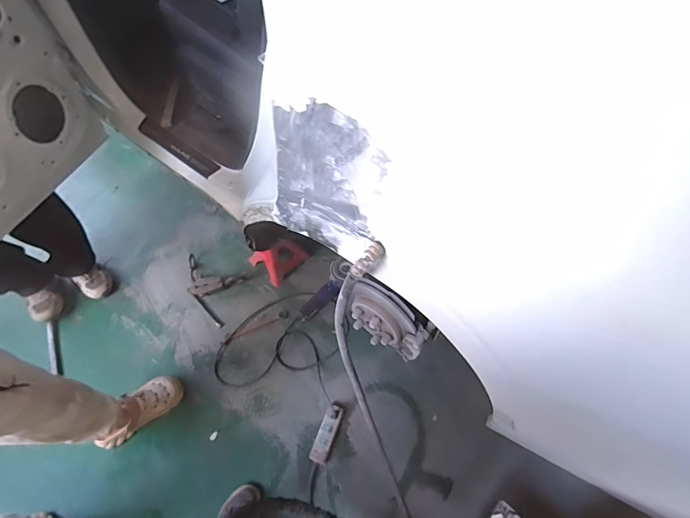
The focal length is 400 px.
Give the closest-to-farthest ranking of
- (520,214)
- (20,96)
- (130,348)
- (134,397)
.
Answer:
1. (520,214)
2. (20,96)
3. (134,397)
4. (130,348)

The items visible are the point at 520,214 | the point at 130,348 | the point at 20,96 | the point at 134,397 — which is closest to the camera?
the point at 520,214

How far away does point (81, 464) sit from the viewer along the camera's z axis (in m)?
1.281

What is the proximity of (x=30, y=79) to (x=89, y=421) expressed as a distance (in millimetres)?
958

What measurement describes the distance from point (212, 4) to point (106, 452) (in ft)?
4.540

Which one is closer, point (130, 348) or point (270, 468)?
point (270, 468)

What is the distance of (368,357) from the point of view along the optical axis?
142.5 cm

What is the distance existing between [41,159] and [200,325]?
70.3 centimetres

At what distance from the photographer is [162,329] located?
150.8 centimetres

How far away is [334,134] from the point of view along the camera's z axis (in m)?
0.539

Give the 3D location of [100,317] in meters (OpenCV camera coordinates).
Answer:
(-0.903, 0.218, 1.529)

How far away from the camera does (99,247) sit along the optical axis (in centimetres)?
174.4

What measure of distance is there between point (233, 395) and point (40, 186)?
874 millimetres

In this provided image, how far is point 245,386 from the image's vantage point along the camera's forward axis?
1400 millimetres

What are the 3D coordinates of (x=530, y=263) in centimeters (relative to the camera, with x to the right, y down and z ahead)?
(50.6, 1.1, 104.6)

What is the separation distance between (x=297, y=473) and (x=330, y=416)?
19.4 cm

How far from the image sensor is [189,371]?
142.3cm

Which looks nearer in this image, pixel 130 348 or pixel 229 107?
pixel 229 107

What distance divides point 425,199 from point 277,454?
0.931m

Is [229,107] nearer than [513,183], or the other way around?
[513,183]

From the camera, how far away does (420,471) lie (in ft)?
4.063

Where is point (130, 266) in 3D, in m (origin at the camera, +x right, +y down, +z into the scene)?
(-0.865, 0.033, 1.668)

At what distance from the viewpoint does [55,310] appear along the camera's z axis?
1512 mm
